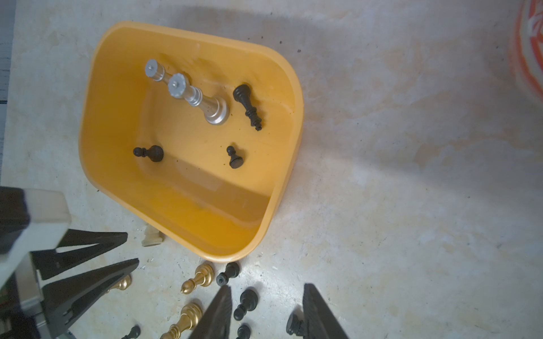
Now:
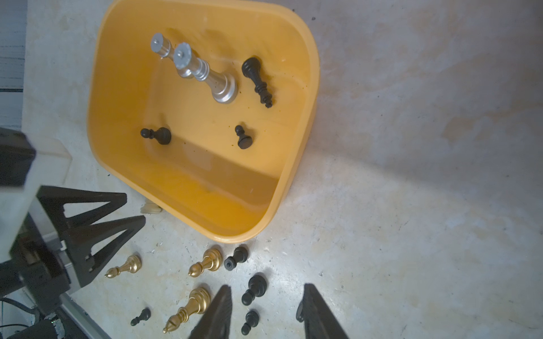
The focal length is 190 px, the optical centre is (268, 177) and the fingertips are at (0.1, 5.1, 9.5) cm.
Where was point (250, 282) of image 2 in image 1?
[242, 297]
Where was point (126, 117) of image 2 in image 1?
[119, 136]
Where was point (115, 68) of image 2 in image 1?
[109, 90]
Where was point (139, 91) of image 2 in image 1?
[132, 110]
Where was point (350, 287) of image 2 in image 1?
[336, 299]
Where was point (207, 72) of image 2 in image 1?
[200, 98]
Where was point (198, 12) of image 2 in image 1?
[192, 44]
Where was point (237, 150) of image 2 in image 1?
[228, 169]
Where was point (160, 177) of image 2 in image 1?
[151, 195]
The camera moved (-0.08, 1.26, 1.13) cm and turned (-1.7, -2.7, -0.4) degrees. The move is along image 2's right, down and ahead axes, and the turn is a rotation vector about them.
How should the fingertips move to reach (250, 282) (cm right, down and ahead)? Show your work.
In image 1: (242, 297)
Lens distortion: small
With the camera's turn undone = (242, 297) rotated by (1.7, 2.7, 0.4) degrees = (251, 288)
Parallax in y = 288 − 282 = 6 px, too small to triangulate
Depth ≈ 20.7 cm
Right of the camera ≈ -1.9 cm
Down from the camera ≈ 10.7 cm
Offset = (right, down, depth) − fingertips = (-1.9, 10.7, 20.7) − (0.1, 5.1, 9.5) = (-2.0, 5.6, 11.2) cm
Is that point where the fingertips would close? no
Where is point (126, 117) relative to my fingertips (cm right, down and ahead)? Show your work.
In image 1: (119, 136)
Lens distortion: small, but non-square pixels can throw off triangulation
Depth ≈ 24.1 cm
Right of the camera ≈ -18.0 cm
Down from the camera ≈ -7.1 cm
Offset = (right, down, depth) − fingertips = (-18.0, -7.1, 24.1) − (0.1, 5.1, 9.5) = (-18.1, -12.2, 14.6) cm
Is that point where the fingertips would close? no
